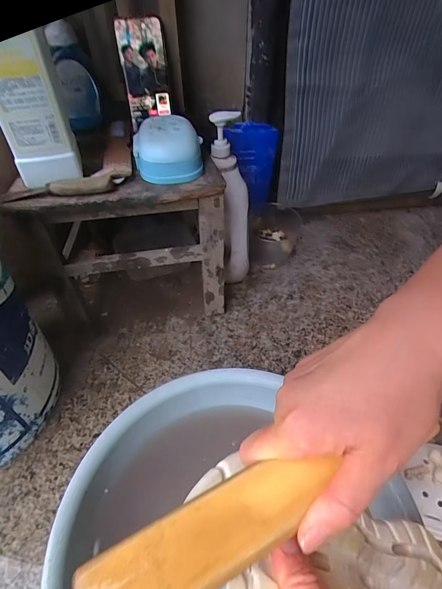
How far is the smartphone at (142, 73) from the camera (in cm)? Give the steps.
Opposite edges: (116, 18), (135, 132)
True span across the line of sight: about 18.9 cm
Apparent span = sqrt((135 - 116)^2 + (132 - 18)^2) = 116 px
Focal length: about 350 px
Distance = focal length * true span / apparent span = 350 * 18.9 / 116 = 57.0 cm
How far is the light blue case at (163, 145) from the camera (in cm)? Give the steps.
Opposite edges: (133, 151), (201, 151)
True span across the line of sight: about 9.8 cm
Apparent span = 201 - 133 = 68 px
Distance = focal length * true span / apparent span = 350 * 9.8 / 68 = 50.4 cm
